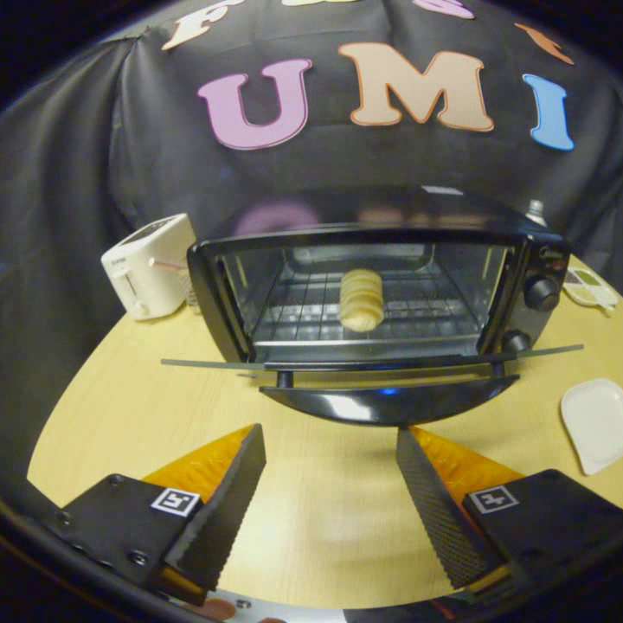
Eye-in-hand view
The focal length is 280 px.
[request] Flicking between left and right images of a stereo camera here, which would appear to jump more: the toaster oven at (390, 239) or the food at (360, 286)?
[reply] The toaster oven.
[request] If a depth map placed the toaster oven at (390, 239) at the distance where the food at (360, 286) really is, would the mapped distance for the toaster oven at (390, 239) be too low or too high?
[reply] Too high.
